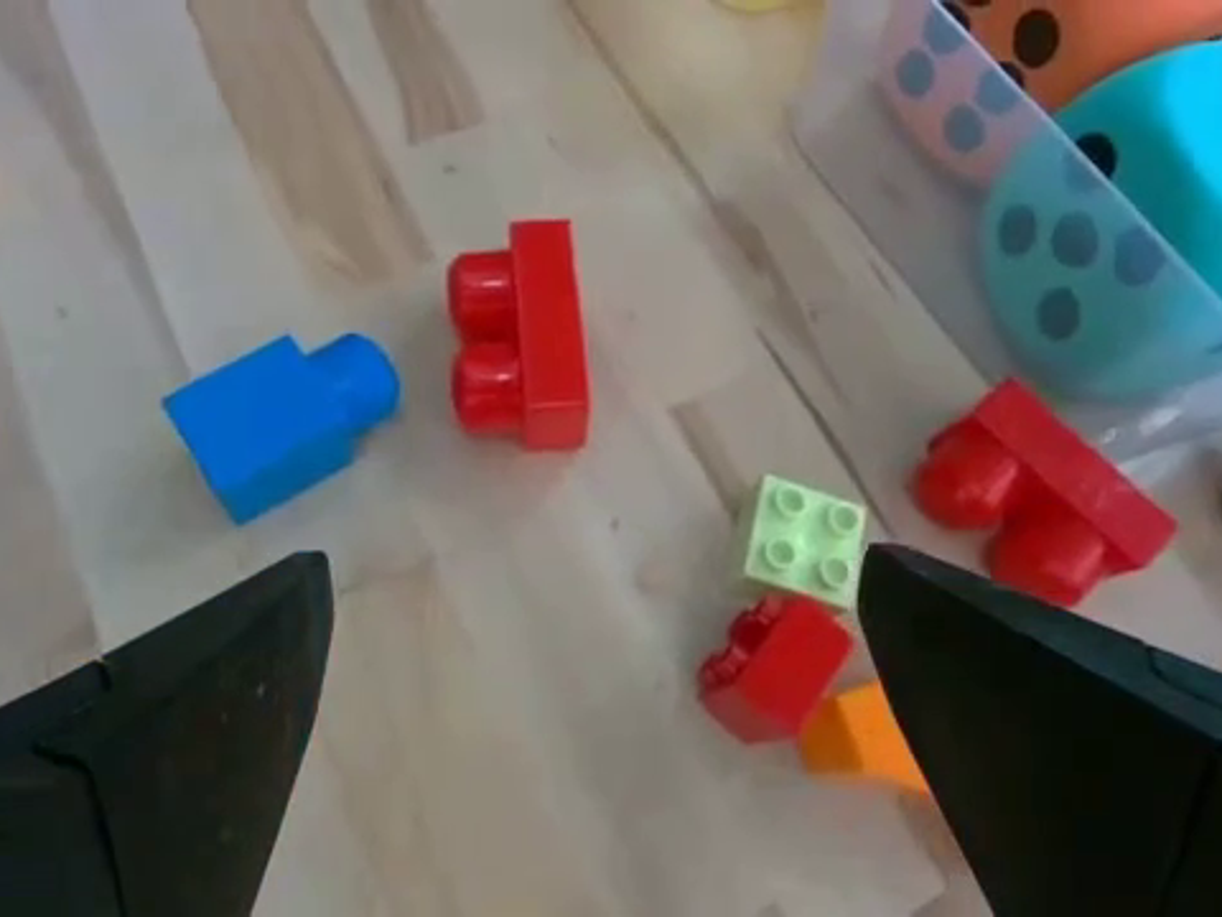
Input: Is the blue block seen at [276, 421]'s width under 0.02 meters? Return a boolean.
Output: false
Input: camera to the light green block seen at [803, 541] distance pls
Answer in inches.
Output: approximately 9.2 inches
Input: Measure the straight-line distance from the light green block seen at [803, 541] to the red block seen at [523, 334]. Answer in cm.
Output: approximately 9.8 centimeters
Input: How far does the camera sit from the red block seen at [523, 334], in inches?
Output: approximately 9.2 inches
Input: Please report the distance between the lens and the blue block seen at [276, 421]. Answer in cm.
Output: approximately 21.6 centimeters
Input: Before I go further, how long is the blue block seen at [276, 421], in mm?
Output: approximately 58 millimeters
